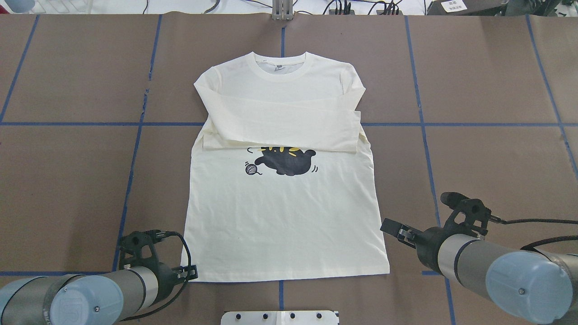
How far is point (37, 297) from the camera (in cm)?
44.7
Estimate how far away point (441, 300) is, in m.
0.737
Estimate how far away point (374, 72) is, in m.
0.970
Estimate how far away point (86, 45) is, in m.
0.983
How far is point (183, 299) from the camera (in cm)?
73.5
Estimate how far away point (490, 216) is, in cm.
52.7
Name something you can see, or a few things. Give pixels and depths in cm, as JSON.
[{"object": "aluminium frame post", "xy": [282, 10], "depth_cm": 99.1}]
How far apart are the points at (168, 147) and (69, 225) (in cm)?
30.6
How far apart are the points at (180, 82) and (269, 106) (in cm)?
27.9
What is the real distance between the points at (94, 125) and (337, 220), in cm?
72.7
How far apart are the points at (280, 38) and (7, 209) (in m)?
0.878
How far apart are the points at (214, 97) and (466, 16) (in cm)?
86.8
